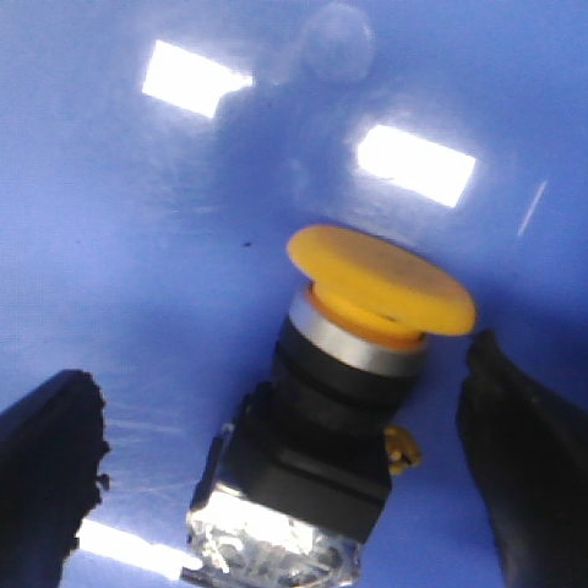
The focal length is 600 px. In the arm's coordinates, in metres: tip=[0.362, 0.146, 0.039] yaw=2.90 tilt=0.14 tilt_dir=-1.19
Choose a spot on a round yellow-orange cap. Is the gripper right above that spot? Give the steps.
Round yellow-orange cap: pixel (377, 279)
Going straight down, the gripper lands at: (279, 428)
Gap right in the image ≈ 0.017 m
Gap up in the image ≈ 0.031 m
Image right, in the arm's axes = (cos(yaw), sin(yaw)) = (cos(2.90), sin(2.90)) = (-0.971, 0.239)
Image up, in the arm's axes = (-sin(yaw), cos(yaw)) = (-0.239, -0.971)
Move = gap right * image right + gap up * image up = 0.017 * (-0.971, 0.239) + 0.031 * (-0.239, -0.971) = (-0.024, -0.026) m
New position = tip + move = (0.362, 0.146) + (-0.024, -0.026) = (0.338, 0.120) m
Distance to move = sqrt((-0.024)^2 + (-0.026)^2) = 0.035 m
Lined up (within 0.02 m)? 0.035 >= 0.02, so no
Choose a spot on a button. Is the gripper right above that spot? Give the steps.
Button: pixel (347, 392)
Going straight down, the gripper lands at: (279, 428)
Gap right in the image ≈ 0.013 m
Gap up in the image ≈ 0.009 m
Image right, in the arm's axes = (cos(yaw), sin(yaw)) = (cos(2.90), sin(2.90)) = (-0.971, 0.239)
Image up, in the arm's axes = (-sin(yaw), cos(yaw)) = (-0.239, -0.971)
Move = gap right * image right + gap up * image up = 0.013 * (-0.971, 0.239) + 0.009 * (-0.239, -0.971) = (-0.015, -0.006) m
New position = tip + move = (0.362, 0.146) + (-0.015, -0.006) = (0.347, 0.140) m
Distance to move = sqrt((-0.015)^2 + (-0.006)^2) = 0.016 m
Lined up (within 0.02 m)? 0.016 < 0.02, so yes
